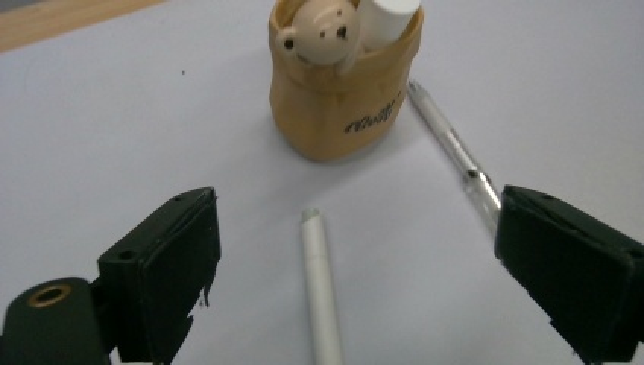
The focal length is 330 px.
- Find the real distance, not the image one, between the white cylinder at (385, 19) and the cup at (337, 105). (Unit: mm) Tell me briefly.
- The distance separating the white cylinder at (385, 19) and the cup at (337, 105) is roughly 45 millimetres.
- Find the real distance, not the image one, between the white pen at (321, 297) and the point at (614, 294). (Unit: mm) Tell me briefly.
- The distance separating the white pen at (321, 297) and the point at (614, 294) is roughly 122 millimetres.
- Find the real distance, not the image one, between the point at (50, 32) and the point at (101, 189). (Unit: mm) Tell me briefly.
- The distance separating the point at (50, 32) and the point at (101, 189) is roughly 207 millimetres.
